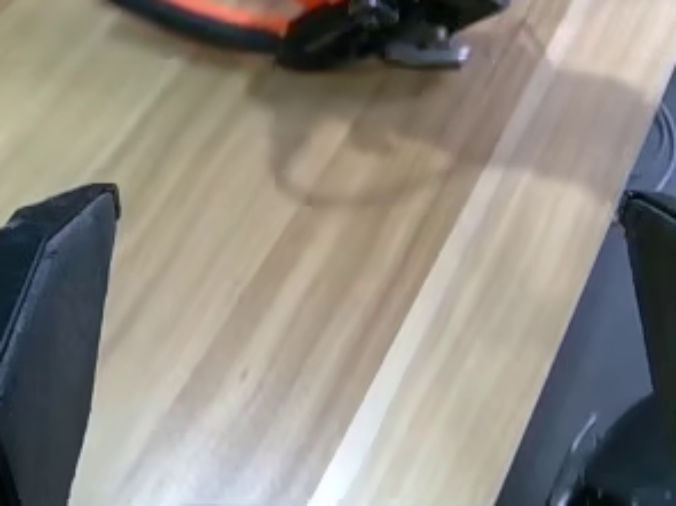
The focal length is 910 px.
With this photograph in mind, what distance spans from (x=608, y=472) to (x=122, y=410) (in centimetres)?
31.2

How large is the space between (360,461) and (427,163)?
12.2cm

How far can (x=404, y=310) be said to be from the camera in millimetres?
331

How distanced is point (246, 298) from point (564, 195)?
132 millimetres

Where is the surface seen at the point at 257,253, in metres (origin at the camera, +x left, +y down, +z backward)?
(0.030, -0.001, -0.339)

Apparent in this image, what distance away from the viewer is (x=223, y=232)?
0.342 m

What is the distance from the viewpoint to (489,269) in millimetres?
340

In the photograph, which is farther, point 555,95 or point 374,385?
point 555,95

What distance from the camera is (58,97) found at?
0.367 m

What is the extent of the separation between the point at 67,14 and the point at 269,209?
134mm

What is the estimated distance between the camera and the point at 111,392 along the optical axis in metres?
0.311

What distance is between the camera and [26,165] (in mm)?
351

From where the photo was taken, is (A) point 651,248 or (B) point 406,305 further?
(B) point 406,305

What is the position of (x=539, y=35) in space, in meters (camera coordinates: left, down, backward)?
(-0.089, -0.097, -0.397)

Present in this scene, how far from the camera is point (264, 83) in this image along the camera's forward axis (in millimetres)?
377

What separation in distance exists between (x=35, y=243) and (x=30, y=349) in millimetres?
14

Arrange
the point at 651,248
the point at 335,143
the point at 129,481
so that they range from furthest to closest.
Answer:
1. the point at 335,143
2. the point at 129,481
3. the point at 651,248

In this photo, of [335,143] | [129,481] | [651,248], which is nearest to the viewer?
[651,248]

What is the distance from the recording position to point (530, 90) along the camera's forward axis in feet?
1.253

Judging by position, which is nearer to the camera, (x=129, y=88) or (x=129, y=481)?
(x=129, y=481)

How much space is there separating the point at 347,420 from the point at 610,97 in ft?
0.595

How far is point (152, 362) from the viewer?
0.317 metres

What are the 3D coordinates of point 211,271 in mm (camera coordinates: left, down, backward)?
(47, 6, -335)
